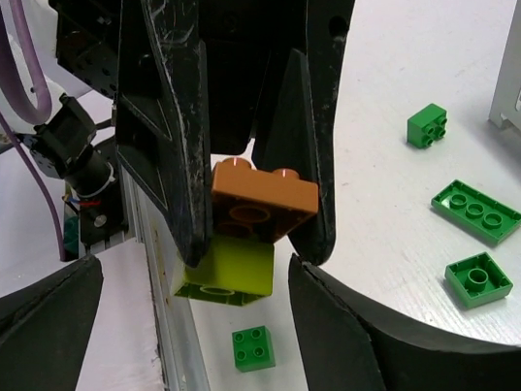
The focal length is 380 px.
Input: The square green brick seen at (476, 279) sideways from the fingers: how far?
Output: Right by 0.220 meters
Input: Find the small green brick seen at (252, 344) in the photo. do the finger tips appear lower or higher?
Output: Higher
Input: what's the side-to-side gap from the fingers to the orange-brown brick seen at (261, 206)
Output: Right by 0.021 meters
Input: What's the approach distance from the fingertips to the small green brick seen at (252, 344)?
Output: 0.046 meters
